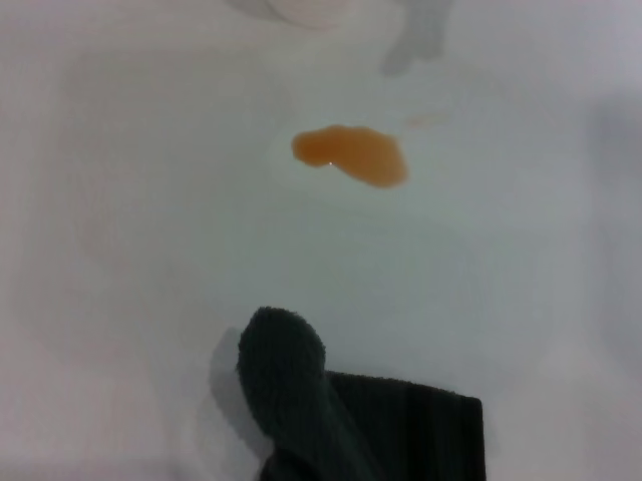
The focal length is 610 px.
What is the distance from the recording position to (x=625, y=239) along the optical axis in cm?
30.0

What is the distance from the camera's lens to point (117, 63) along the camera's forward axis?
283mm

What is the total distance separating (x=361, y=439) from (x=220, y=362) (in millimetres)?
60

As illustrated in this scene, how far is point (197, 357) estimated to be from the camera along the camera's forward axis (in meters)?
0.230

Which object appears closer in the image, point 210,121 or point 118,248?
point 118,248

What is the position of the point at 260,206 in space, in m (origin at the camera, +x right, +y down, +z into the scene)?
(-0.023, -0.016, 0.265)

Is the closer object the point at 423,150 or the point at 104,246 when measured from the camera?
the point at 104,246

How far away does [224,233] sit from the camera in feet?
0.839

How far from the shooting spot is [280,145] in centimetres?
28.2

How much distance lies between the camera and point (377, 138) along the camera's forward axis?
0.296 m

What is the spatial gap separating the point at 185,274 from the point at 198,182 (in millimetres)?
43

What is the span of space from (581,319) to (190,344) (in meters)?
0.171

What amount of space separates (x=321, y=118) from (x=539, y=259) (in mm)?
121

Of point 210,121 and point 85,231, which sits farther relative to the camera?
point 210,121

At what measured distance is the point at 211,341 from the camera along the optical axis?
234 millimetres

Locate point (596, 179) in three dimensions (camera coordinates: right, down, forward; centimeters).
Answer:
(14.4, -3.2, 31.4)

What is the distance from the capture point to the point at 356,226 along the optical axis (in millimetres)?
271

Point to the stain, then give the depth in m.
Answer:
[351,154], 0.288 m
